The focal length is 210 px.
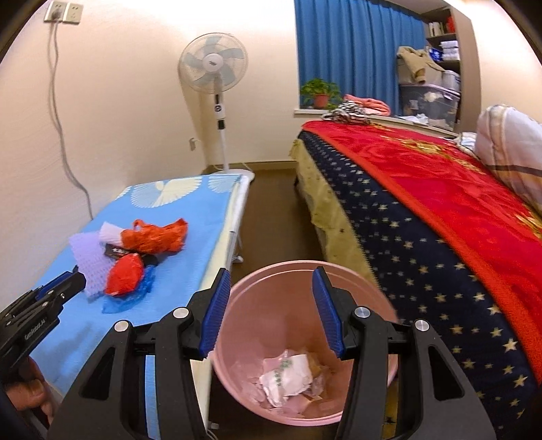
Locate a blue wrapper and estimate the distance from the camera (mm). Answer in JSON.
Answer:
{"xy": [133, 299], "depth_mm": 253}

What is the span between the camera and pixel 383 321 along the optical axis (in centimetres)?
6.6

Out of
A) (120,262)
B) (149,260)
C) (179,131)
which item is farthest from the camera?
(179,131)

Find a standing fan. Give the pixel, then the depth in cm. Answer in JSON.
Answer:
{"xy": [215, 70], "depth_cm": 102.7}

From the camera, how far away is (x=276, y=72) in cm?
132.0

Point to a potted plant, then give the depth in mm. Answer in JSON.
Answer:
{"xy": [320, 92], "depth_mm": 1563}

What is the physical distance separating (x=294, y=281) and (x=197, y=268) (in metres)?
0.161

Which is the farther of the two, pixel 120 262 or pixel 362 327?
pixel 120 262

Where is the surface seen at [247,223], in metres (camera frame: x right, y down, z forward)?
(-0.120, 0.018, 1.091)

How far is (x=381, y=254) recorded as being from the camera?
283 millimetres

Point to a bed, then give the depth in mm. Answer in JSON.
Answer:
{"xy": [425, 210], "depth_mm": 213}

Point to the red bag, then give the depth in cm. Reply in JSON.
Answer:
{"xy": [125, 275], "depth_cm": 26.0}

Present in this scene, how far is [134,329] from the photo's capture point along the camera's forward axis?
0.062 m

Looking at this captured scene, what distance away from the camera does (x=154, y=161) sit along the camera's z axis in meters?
0.883

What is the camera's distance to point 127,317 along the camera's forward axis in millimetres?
230

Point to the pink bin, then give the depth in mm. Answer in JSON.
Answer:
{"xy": [243, 343], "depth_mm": 312}

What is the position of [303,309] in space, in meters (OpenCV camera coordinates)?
(0.060, 0.166, 0.364)

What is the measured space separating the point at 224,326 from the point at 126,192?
25.09 inches

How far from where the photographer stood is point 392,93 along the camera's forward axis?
1.822 m

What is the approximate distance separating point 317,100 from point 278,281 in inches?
71.06

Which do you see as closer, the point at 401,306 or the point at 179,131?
the point at 401,306

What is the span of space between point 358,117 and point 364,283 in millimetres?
888

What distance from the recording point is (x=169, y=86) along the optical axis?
0.929m
